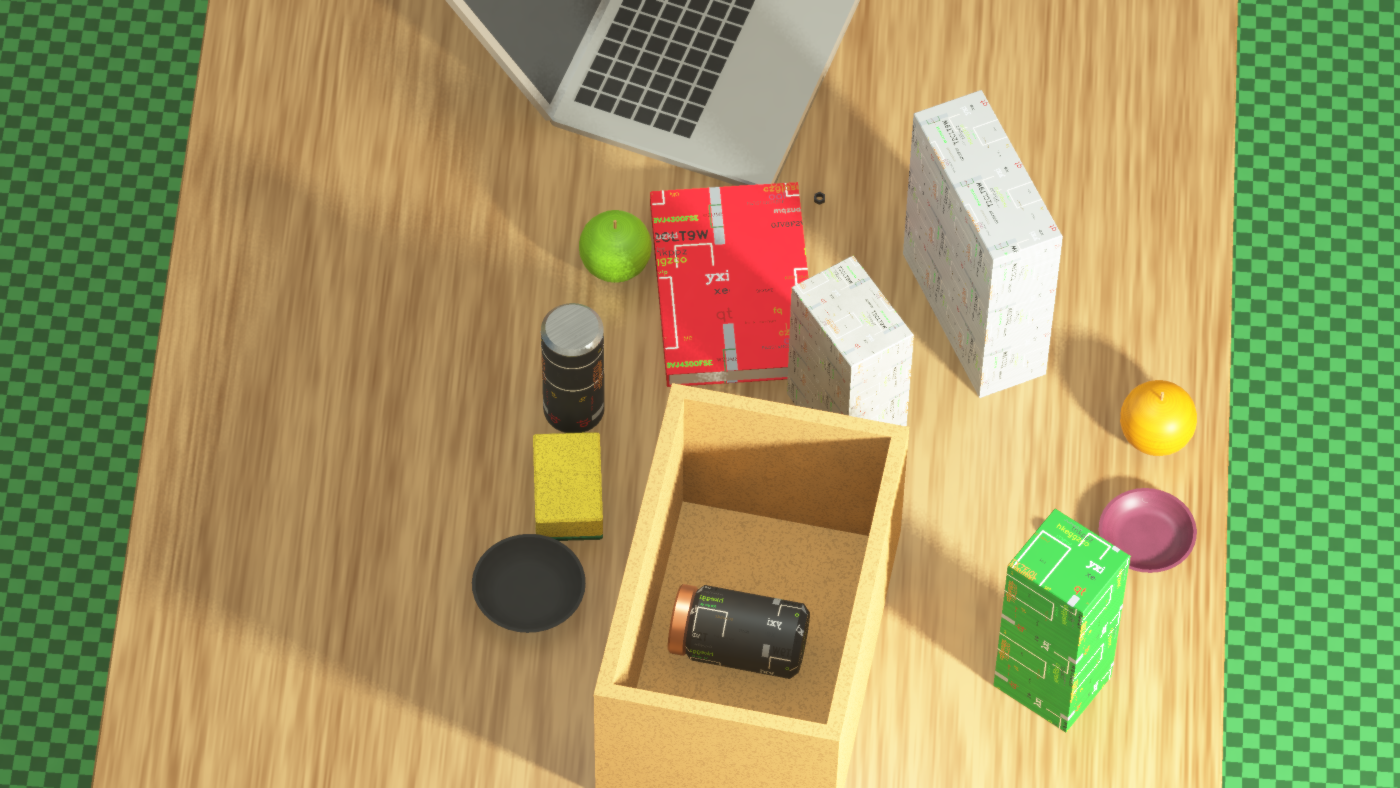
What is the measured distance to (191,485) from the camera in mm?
4466

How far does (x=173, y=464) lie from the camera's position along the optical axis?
447.7 centimetres

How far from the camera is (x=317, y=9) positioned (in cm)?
473.2

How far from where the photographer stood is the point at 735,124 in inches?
183.24

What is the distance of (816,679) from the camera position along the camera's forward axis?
14.331 ft

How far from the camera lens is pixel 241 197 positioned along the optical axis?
15.167ft

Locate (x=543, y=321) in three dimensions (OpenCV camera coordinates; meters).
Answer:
(-0.132, -0.061, 4.401)

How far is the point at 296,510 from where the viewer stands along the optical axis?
445.4cm

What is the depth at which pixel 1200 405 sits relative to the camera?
4517 millimetres

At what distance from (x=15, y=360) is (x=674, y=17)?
1.091 m

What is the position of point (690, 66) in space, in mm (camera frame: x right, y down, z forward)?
(-9, -294, 4686)

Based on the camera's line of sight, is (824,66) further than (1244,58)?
No

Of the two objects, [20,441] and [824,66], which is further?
[20,441]

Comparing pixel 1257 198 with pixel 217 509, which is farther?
pixel 1257 198

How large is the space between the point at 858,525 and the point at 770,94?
45.6cm

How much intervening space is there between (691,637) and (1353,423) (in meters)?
1.343

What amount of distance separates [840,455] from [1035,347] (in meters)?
0.242
